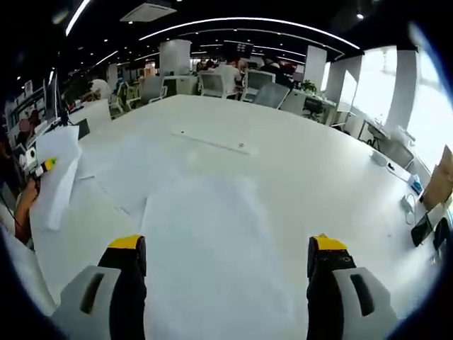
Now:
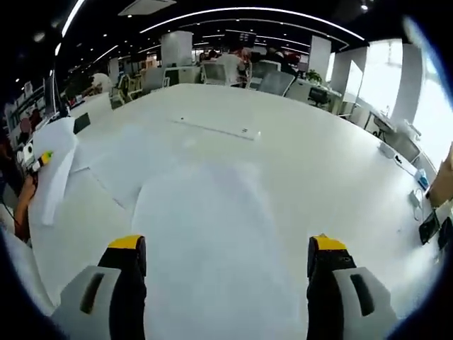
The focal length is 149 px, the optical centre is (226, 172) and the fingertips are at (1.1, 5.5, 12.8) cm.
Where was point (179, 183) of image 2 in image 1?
[181, 195]
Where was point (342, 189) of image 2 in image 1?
[334, 199]
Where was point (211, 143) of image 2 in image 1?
[210, 157]
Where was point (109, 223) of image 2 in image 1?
[116, 231]
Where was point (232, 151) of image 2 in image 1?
[230, 166]
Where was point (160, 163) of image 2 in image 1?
[163, 176]
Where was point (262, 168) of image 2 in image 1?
[258, 182]
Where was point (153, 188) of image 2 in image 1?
[156, 199]
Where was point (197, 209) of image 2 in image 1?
[198, 219]
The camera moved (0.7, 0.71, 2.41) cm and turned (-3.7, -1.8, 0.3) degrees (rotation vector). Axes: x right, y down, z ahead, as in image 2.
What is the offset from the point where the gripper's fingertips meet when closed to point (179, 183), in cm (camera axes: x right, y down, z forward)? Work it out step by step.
In image 1: (181, 195)
Lens distortion: small
Without the rotation = (181, 195) rotated by (3.7, 1.8, -0.3) degrees = (186, 185)
Parallax in x = 186 - 179 = 7 px, too small to triangulate
Estimated depth ≈ 24.1 cm
Right of the camera ≈ -7.9 cm
Down from the camera ≈ 1.9 cm
Offset = (right, down, depth) - fingertips = (-7.9, 1.9, 24.1) - (1.1, 5.5, 12.8) = (-9.0, -3.6, 11.3) cm
Would closing now pinch that exact spot? no
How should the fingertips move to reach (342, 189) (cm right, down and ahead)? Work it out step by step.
In image 1: (334, 199)
Lens distortion: too large to triangulate
Estimated depth ≈ 24.3 cm
Right of the camera ≈ 24.2 cm
Down from the camera ≈ 3.7 cm
Offset = (right, down, depth) - fingertips = (24.2, 3.7, 24.3) - (1.1, 5.5, 12.8) = (23.1, -1.8, 11.5) cm
Would closing now pinch that exact spot? no
